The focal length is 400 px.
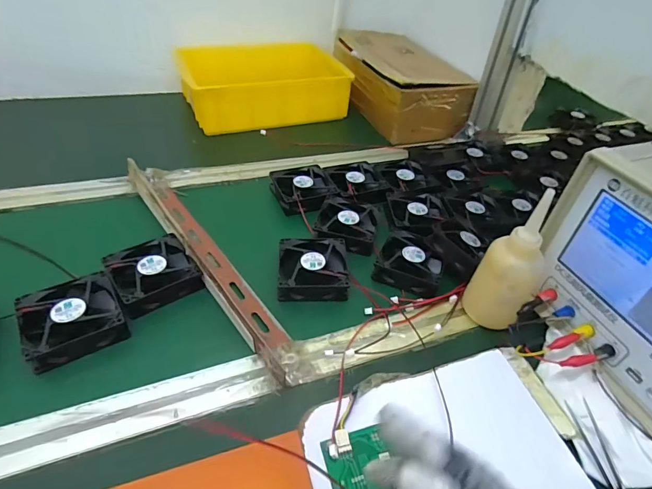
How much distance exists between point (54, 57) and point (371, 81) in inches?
25.87

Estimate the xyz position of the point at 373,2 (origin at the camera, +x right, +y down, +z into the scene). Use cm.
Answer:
(12.2, -60.8, 100.6)

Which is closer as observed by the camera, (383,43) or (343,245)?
(343,245)

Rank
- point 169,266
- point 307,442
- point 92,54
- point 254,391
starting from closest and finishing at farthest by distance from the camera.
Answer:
point 307,442
point 254,391
point 169,266
point 92,54

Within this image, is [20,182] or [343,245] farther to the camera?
[20,182]

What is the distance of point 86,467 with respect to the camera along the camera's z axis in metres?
0.528

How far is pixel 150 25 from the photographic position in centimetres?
100.2

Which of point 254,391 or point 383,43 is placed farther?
point 383,43

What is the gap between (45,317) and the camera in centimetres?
39.3

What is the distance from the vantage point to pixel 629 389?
35.7 centimetres

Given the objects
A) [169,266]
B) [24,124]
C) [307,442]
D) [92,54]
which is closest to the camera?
[307,442]

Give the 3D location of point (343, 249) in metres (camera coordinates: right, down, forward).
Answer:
(0.023, 0.006, 0.487)

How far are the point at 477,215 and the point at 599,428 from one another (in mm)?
303

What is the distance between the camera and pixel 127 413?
352 millimetres

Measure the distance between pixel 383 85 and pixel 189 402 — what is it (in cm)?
59.9

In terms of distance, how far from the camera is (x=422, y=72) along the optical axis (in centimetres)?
72.9

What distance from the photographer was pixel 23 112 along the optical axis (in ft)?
2.652

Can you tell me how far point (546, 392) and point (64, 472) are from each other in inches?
21.98

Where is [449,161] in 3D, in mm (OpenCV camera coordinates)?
(203, -136, 643)

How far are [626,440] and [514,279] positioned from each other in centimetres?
16.4

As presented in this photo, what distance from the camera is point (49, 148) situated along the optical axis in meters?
0.845

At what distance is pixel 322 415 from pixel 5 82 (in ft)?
2.848

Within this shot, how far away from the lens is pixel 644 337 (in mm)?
336
